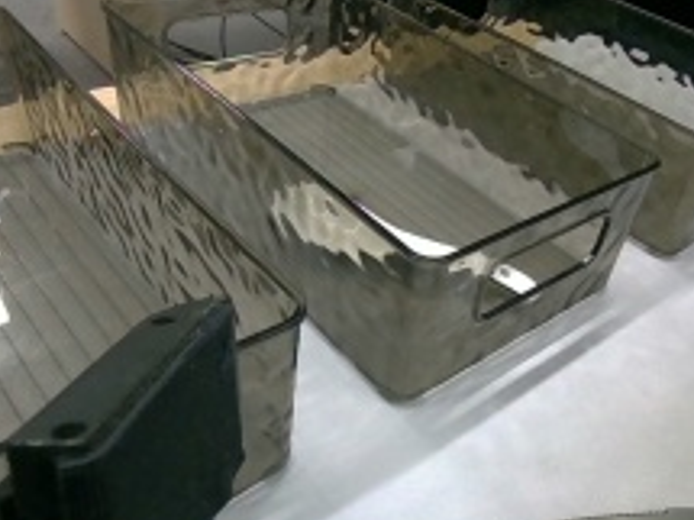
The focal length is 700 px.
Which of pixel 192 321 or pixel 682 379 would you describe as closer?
pixel 192 321

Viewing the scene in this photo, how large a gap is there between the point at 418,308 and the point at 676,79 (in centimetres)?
35.4

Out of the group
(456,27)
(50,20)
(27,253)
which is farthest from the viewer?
(50,20)

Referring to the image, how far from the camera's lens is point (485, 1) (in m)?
0.558

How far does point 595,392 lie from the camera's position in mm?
296

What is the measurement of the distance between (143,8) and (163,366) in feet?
1.205

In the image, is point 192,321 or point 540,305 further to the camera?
point 540,305

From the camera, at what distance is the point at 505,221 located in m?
0.392

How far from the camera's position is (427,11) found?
47.3cm

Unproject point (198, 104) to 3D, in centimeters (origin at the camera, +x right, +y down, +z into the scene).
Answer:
(-6.6, -7.1, 33.7)

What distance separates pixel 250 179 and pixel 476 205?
0.146m

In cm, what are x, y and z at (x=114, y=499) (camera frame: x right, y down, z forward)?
(-2.0, 2.1, 6.5)

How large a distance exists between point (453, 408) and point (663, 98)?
34.1cm

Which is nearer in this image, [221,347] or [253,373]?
[221,347]

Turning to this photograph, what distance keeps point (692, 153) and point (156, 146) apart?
283 mm

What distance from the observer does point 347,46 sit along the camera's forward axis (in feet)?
1.588

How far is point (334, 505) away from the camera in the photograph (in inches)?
9.67

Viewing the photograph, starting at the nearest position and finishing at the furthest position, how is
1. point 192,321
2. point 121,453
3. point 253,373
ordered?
point 121,453
point 192,321
point 253,373

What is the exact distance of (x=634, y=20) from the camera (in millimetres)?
505

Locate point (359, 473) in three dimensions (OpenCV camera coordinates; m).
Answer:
(0.005, 0.078, 0.257)

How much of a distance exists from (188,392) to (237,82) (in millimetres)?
411

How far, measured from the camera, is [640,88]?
512 mm

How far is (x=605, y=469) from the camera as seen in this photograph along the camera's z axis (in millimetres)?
263
